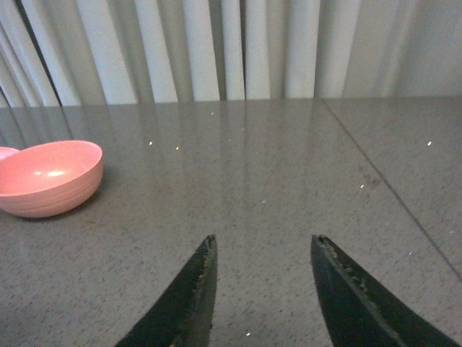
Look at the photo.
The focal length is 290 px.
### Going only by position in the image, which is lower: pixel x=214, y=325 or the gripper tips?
pixel x=214, y=325

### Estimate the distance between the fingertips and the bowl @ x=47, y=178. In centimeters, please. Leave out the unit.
40.3

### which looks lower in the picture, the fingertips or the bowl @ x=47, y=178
the fingertips

